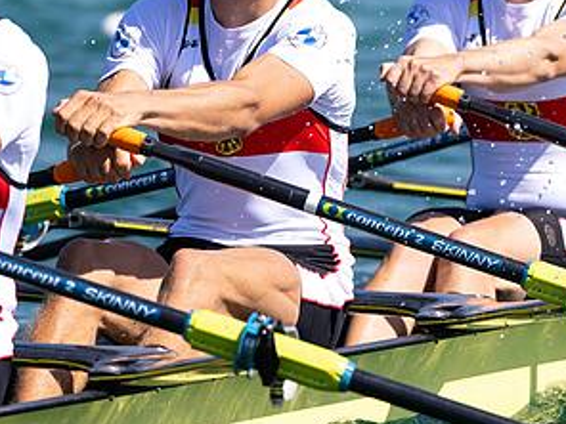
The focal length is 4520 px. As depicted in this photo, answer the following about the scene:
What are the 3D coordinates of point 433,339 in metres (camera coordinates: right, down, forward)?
(0.47, 0.40, 14.08)

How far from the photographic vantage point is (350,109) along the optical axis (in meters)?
14.0

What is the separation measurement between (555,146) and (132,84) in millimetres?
2468

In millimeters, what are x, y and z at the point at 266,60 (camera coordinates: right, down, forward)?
(-47, -441, 13117)

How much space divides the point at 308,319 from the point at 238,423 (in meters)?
0.49

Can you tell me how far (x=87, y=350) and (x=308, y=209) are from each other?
98cm

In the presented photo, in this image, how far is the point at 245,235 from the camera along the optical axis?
13.7 metres

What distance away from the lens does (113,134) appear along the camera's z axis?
12.5 metres

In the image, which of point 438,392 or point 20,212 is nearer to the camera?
point 20,212

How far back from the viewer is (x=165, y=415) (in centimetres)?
1273

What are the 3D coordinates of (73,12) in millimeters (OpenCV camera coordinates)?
(-1612, -1539, 34790)

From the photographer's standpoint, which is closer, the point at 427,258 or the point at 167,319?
the point at 167,319

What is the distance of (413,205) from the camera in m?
23.8

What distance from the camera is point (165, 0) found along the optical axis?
45.1 ft

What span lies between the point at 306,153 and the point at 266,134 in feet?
0.50

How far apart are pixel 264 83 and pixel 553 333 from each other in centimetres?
261

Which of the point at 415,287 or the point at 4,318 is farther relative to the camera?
the point at 415,287

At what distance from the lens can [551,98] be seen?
15345mm

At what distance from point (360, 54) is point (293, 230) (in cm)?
1614

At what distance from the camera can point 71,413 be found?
12.2 m

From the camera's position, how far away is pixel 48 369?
41.3 ft
